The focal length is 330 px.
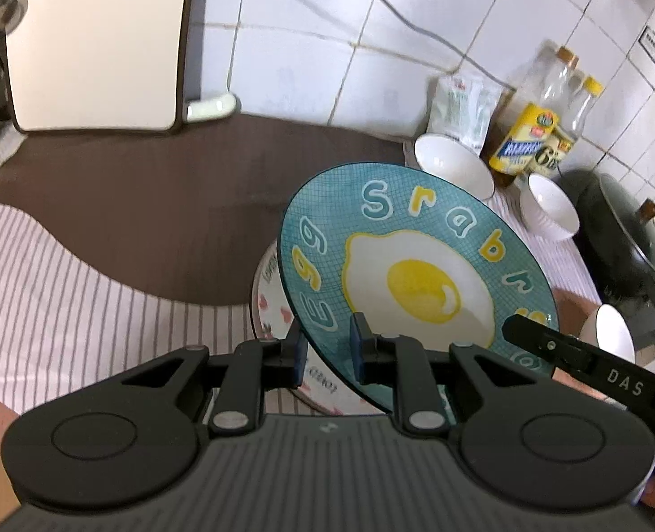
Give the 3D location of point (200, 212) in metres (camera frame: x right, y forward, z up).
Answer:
(-0.131, 0.323, 0.054)

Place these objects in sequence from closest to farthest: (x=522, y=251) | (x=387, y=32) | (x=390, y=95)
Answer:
1. (x=522, y=251)
2. (x=387, y=32)
3. (x=390, y=95)

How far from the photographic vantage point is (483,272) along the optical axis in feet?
0.754

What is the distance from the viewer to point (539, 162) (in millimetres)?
478

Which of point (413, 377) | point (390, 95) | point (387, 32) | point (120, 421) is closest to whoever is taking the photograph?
point (120, 421)

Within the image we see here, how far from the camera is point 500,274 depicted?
224 millimetres

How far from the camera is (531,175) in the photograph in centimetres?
45.6

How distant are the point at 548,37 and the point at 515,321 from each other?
465mm

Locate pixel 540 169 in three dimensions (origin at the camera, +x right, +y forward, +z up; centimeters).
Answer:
(38.1, 48.6, 16.6)

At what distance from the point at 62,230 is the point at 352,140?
0.396m

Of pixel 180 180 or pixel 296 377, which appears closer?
pixel 296 377

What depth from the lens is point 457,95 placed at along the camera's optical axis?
0.403 m

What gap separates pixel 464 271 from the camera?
22.9 centimetres

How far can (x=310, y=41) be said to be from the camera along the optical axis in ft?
1.159

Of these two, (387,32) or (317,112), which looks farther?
(317,112)

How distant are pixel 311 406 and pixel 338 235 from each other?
0.133 meters

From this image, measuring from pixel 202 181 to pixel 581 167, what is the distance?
76.0 centimetres

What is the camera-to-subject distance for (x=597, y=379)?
111mm

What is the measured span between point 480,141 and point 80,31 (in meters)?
0.587

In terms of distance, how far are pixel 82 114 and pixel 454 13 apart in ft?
1.666

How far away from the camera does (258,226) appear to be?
33.3 centimetres

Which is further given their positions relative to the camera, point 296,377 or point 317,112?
point 317,112

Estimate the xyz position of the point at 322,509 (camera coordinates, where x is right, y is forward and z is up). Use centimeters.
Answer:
(-0.1, 4.2, -3.8)
